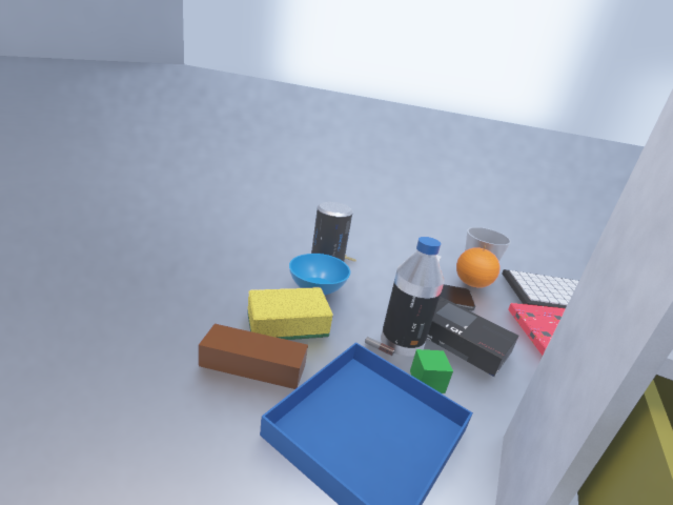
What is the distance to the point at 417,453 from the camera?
41.8cm

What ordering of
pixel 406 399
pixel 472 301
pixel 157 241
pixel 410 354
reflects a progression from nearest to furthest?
pixel 406 399 < pixel 410 354 < pixel 472 301 < pixel 157 241

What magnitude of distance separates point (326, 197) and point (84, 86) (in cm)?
203.8

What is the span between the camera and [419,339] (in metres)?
0.55

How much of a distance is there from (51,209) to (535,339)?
0.96 meters

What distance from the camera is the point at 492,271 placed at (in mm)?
738

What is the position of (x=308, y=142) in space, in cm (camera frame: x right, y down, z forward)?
(-12.9, -50.8, 181.3)

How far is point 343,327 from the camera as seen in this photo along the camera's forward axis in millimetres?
601

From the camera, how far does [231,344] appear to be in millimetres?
481

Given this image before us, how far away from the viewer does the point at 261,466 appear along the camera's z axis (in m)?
0.38

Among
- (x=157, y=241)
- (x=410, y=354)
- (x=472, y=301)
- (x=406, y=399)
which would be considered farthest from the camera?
(x=157, y=241)

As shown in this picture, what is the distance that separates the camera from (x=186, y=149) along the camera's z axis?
1388 mm

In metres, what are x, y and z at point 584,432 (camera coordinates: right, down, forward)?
(0.147, 0.107, 0.232)

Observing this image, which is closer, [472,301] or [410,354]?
[410,354]

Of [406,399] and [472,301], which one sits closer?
[406,399]

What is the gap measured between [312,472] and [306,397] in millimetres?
101

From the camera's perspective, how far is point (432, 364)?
1.629 ft

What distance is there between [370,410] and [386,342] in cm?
12.7

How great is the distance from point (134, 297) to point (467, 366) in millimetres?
503

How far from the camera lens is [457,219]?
1.14 meters

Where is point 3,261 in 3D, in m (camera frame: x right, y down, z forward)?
(-0.531, 0.014, 0.626)

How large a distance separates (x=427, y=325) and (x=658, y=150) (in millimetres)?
338
